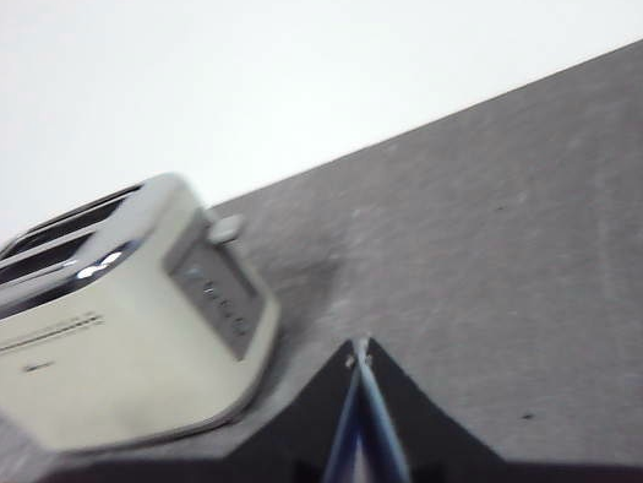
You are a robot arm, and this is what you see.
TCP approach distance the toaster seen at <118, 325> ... 9.4 inches
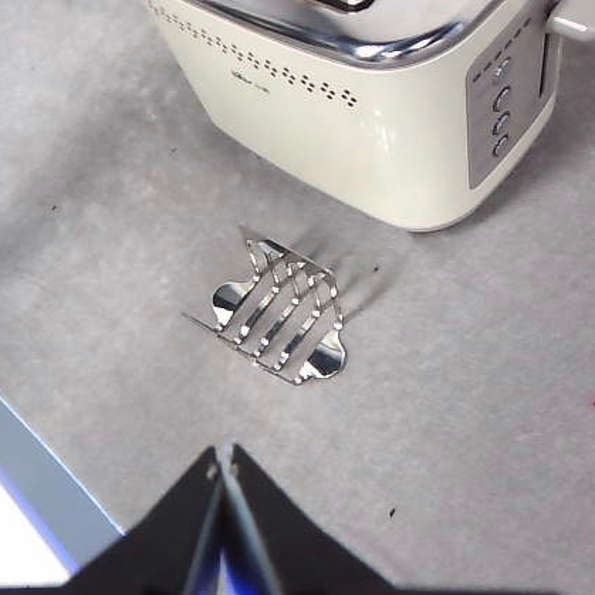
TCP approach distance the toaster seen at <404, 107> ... 9.0 inches
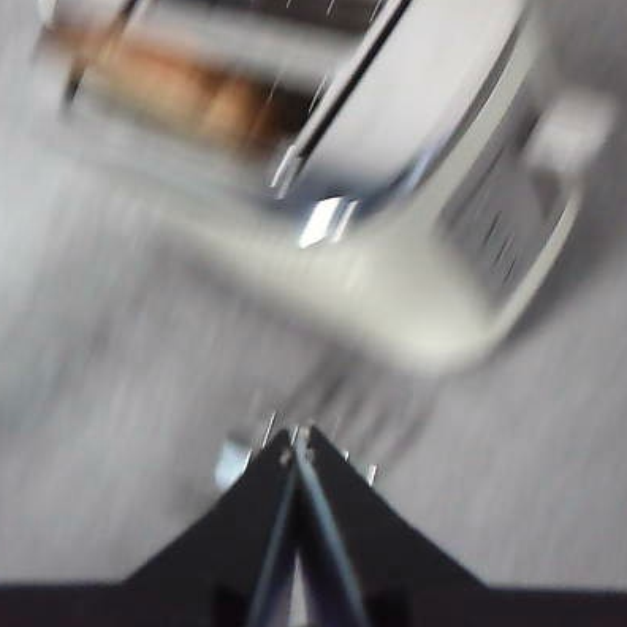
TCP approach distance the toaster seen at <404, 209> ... 5.9 inches
